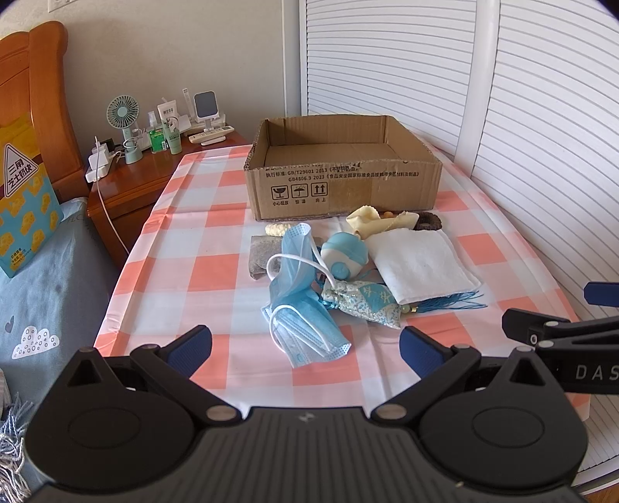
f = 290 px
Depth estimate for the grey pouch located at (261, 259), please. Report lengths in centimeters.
30.6
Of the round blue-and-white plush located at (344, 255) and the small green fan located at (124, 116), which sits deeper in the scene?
small green fan
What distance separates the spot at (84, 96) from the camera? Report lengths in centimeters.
64.2
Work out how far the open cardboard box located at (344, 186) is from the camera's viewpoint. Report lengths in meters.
0.351
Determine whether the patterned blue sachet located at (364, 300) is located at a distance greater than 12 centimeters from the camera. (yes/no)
Yes.
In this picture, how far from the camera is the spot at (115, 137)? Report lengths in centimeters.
80.4
